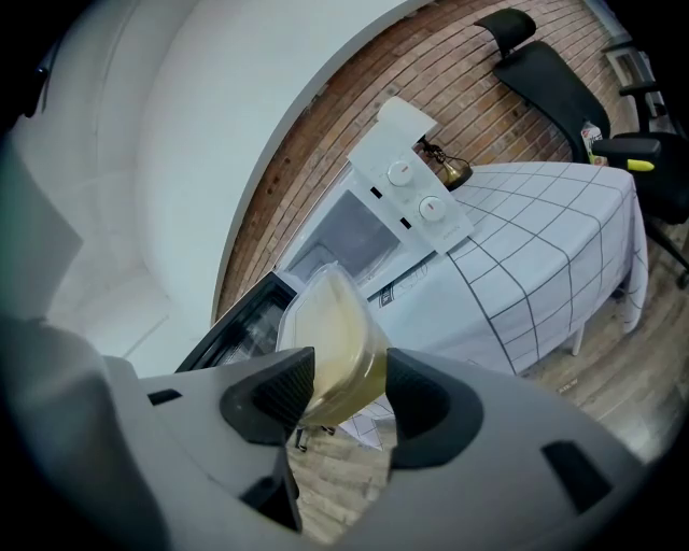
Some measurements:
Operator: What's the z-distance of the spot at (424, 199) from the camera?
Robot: 0.236 m.
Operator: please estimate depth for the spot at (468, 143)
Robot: 0.472 m.
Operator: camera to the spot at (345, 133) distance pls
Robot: 0.580 m.
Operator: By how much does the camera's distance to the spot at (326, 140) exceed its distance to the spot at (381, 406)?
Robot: 0.275 m.
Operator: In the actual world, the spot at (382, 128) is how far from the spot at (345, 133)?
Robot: 0.544 m.
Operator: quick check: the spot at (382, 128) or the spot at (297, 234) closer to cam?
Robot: The spot at (382, 128).
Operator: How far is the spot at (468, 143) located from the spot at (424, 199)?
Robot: 0.607 m.
